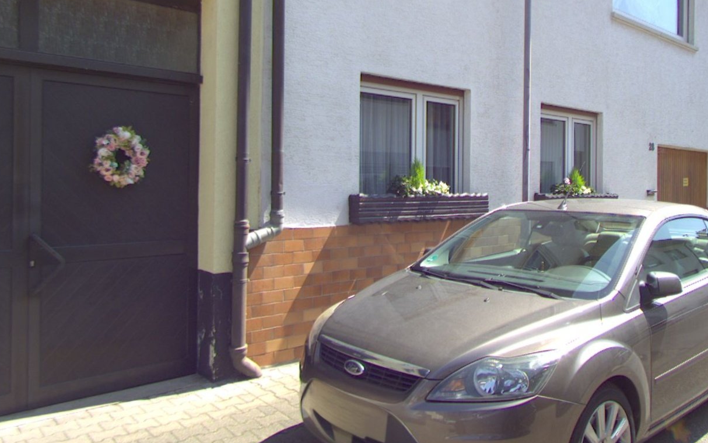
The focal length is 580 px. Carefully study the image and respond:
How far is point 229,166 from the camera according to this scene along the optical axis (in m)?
4.63

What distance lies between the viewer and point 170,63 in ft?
14.9

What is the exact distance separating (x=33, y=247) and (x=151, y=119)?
3.94ft

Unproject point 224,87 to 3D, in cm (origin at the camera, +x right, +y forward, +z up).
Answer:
(-102, 456, 102)

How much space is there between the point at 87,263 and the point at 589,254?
416cm

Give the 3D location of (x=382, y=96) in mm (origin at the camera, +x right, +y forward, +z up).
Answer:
(307, 6063, 1281)

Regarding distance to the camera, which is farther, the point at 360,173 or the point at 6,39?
the point at 360,173

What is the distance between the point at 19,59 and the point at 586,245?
4.71 m

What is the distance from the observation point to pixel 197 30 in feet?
15.6

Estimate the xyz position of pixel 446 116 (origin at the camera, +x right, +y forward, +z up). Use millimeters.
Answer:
(1092, 6706, 1191)

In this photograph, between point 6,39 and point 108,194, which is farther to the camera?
point 108,194

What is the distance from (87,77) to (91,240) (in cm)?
112

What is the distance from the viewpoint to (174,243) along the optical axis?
463 cm

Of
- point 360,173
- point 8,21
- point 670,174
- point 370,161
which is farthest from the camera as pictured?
point 670,174

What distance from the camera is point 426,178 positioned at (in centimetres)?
590

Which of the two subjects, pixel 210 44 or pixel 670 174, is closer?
pixel 210 44

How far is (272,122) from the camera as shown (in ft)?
15.8

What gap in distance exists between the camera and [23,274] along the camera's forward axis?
4001mm

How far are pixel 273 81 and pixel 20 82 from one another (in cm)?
180

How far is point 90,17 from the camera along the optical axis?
4648 mm

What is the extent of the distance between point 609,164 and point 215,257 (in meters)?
6.13

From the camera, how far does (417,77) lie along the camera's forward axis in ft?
19.3

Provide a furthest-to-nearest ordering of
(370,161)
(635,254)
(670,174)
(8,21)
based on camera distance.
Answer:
(670,174)
(370,161)
(635,254)
(8,21)
